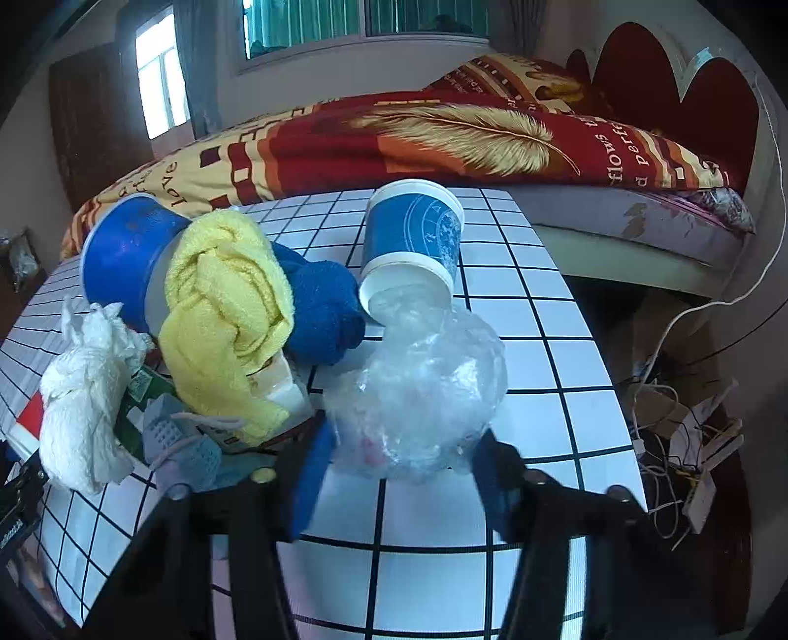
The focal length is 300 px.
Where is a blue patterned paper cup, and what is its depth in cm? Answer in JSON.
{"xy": [414, 237], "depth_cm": 15.8}
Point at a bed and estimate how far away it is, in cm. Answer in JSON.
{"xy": [443, 133], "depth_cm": 34.7}
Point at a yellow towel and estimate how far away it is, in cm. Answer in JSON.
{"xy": [227, 315], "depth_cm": 10.9}
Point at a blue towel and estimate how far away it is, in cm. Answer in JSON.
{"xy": [320, 310], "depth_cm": 14.4}
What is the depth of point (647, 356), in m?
0.62
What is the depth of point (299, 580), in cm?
9.2
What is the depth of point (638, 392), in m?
0.49
